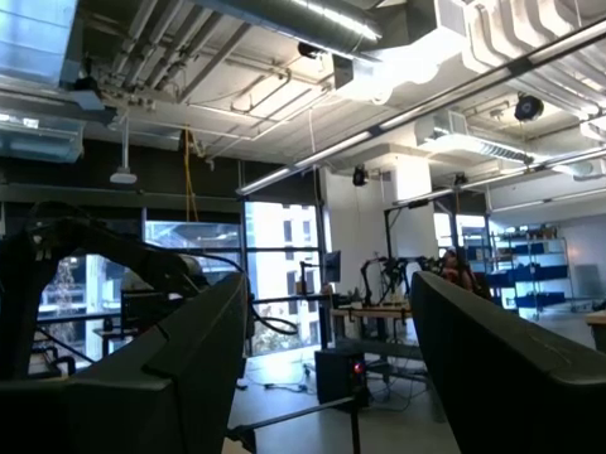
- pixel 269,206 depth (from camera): 4.83 metres
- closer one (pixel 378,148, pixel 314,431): Pixel 314,431
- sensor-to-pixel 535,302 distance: 4.28 metres
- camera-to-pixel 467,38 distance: 2.31 metres
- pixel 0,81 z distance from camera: 2.75 metres
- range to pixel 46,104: 2.88 metres
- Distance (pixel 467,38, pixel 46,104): 2.82 metres
